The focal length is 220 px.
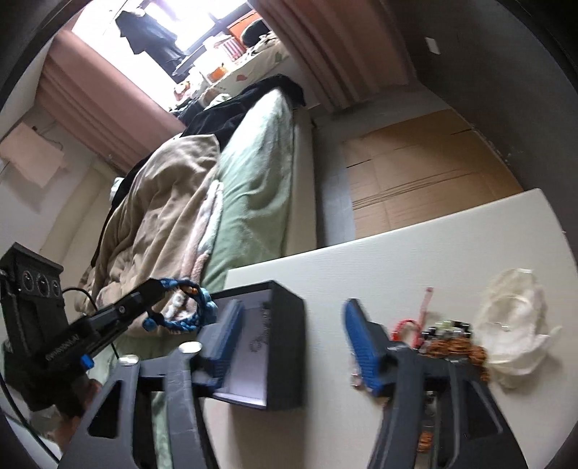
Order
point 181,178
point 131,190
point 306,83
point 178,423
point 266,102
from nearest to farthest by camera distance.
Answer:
point 178,423 → point 181,178 → point 131,190 → point 266,102 → point 306,83

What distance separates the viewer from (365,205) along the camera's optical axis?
81.8cm

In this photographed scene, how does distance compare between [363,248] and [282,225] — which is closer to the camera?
[363,248]

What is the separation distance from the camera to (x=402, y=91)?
1.04 metres

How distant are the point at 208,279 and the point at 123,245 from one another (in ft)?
1.72

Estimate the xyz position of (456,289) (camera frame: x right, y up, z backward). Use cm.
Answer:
(14.2, -3.5, -15.1)

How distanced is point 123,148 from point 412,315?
7.676 feet

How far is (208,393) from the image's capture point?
0.202ft

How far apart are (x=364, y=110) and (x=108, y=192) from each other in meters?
2.42

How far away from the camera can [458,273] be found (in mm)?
155

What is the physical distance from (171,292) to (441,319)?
0.39 m

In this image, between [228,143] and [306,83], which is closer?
[228,143]

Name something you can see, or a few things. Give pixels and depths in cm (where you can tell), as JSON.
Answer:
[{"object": "box", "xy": [285, 307], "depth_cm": 20.0}, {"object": "silver chain", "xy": [262, 334]}, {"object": "smooth white table", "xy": [434, 253], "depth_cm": 17.9}]

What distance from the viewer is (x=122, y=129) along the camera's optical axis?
1298mm

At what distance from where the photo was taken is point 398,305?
0.583 feet

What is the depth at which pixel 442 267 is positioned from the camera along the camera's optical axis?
0.17m

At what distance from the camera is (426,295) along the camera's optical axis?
16.6cm

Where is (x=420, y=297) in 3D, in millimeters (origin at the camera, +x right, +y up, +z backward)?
(113, -43, -169)
